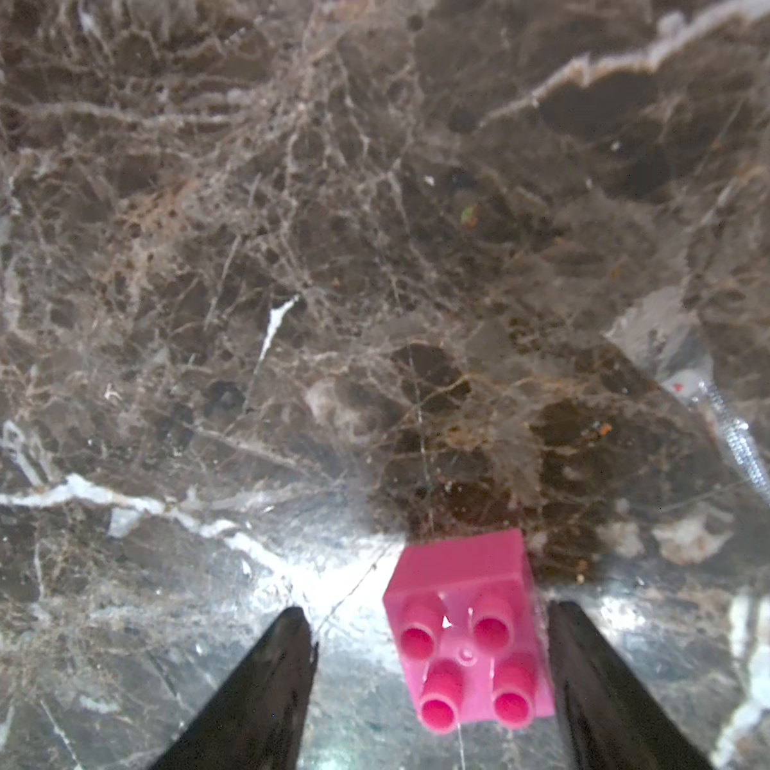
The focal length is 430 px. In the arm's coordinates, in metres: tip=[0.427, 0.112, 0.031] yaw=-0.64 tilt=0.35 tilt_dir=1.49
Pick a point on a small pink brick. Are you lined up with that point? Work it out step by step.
Small pink brick: pixel (471, 630)
Where the gripper would land: (431, 629)
Error right in the image ≈ 0.009 m
Error up in the image ≈ 0.000 m
Image right, in the arm's axes = (cos(yaw), sin(yaw)) = (cos(-0.64), sin(-0.64)) = (0.802, -0.597)
Image up, in the arm's axes = (-sin(yaw), cos(yaw)) = (0.597, 0.802)
Move = error right × image right + error up × image up = 0.009 × (0.802, -0.597) + 0.000 × (0.597, 0.802) = (0.007, -0.005) m
Goal = tip + move = (0.427, 0.112) + (0.007, -0.005) = (0.434, 0.107) m
Distance to move = √(0.007² + (-0.005)²) = 0.009 m
Lined up (within 0.02 m)? 0.009 < 0.02, so yes
